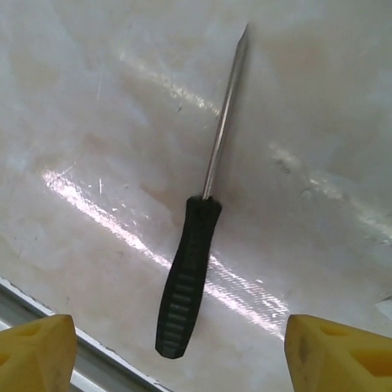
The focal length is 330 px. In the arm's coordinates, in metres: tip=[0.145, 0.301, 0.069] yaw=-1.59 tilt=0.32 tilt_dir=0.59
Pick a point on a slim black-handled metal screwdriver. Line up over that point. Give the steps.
Slim black-handled metal screwdriver: pixel (189, 273)
Where the gripper would land: (202, 263)
Offset right in the picture ≈ -0.006 m
Offset up in the picture ≈ -0.004 m
Picture right, in the arm's axes = (cos(yaw), sin(yaw)) = (cos(-1.59), sin(-1.59)) = (-0.019, -1.000)
Picture up, in the arm's axes = (-sin(yaw), cos(yaw)) = (1.000, -0.019)
Move = offset right × picture right + offset up × picture up = -0.006 × (-0.019, -1.000) + (-0.004) × (1.000, -0.019) = (-0.004, 0.006) m
New position = tip + move = (0.145, 0.301) + (-0.004, 0.006) = (0.141, 0.307) m
Distance to move = √((-0.004)² + 0.006²) = 0.007 m
Lined up already (within 0.02 m)? 0.007 < 0.02, so yes
